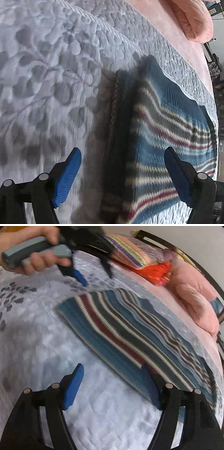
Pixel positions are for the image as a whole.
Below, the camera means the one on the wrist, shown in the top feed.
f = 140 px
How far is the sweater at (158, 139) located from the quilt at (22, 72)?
Best guess: 20.2 centimeters.
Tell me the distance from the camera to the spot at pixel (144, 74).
20.7 centimeters or so.
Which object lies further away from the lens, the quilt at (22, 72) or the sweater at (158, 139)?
That would be the sweater.
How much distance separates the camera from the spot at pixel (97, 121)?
It's 16.4 centimeters away.
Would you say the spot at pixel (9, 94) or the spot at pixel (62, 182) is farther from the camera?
I think the spot at pixel (9, 94).
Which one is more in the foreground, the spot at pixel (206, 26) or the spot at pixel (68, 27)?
It looks like the spot at pixel (68, 27) is nearer.
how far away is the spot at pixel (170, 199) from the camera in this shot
The spot at pixel (170, 199) sits about 20.5 centimeters away.
